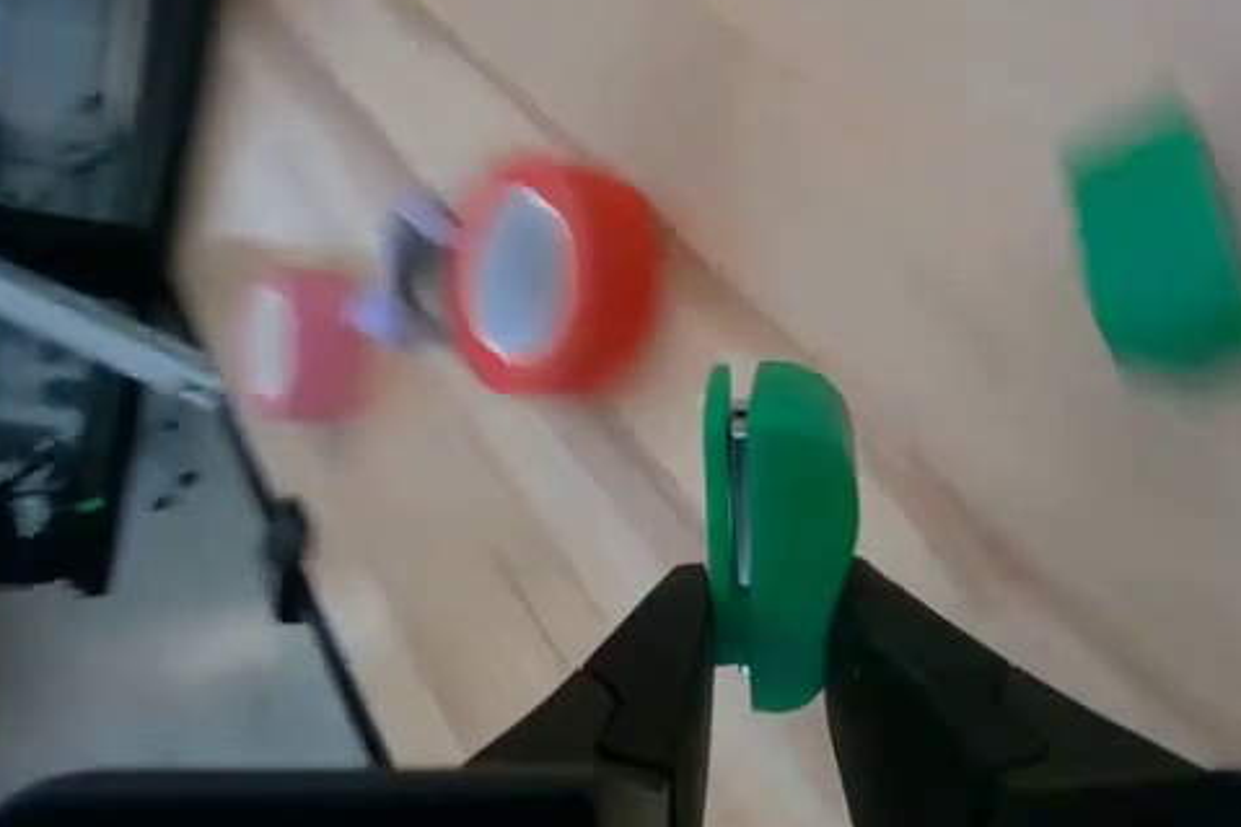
Judging from the image, the small green block is about 0.038 metres long.
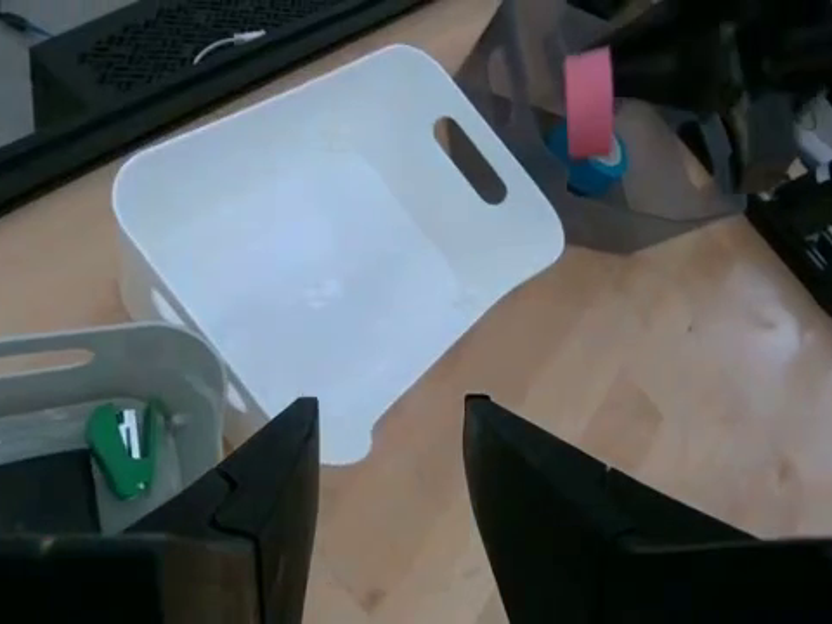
Judging from the image, the pink tape is about 0.061 metres long.
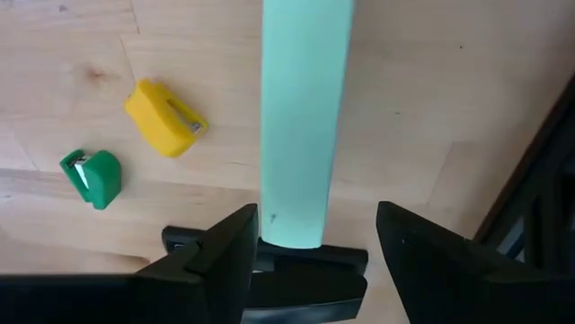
Judging from the image, the small yellow staple remover is about 0.037 metres long.
